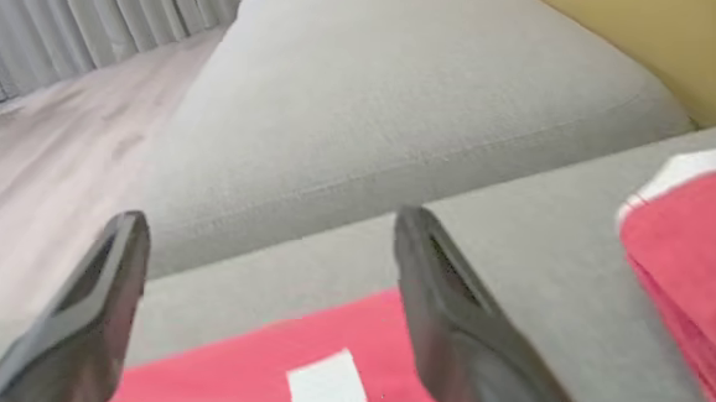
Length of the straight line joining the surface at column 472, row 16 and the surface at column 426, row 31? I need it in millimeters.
61 mm
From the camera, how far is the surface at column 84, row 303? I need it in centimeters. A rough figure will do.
8 cm
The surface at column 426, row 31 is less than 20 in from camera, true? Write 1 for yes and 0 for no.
0
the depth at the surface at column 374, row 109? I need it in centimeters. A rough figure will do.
59 cm
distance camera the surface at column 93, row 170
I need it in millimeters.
1822 mm
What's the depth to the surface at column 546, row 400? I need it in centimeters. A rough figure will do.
7 cm
